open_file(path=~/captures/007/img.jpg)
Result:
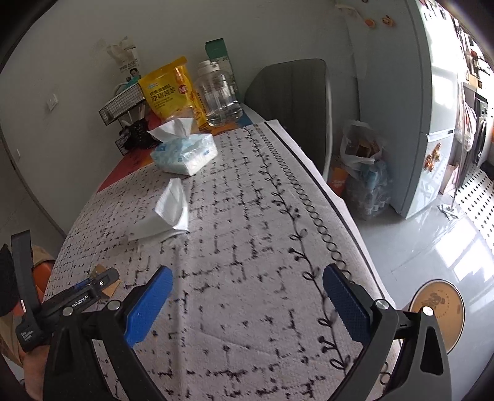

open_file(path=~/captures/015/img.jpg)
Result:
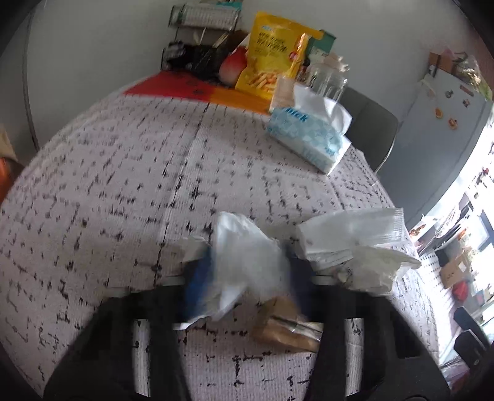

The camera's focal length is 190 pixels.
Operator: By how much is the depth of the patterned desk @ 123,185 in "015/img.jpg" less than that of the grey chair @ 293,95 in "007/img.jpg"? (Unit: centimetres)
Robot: 52.9 cm
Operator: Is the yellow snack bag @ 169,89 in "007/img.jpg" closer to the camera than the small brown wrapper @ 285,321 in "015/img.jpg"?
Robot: No
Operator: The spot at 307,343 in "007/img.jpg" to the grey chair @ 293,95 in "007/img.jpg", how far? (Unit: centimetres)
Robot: About 86.4 cm
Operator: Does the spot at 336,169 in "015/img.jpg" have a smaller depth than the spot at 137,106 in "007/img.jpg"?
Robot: Yes
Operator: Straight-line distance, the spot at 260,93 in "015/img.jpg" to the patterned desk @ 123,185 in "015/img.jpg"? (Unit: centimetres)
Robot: About 49.5 cm
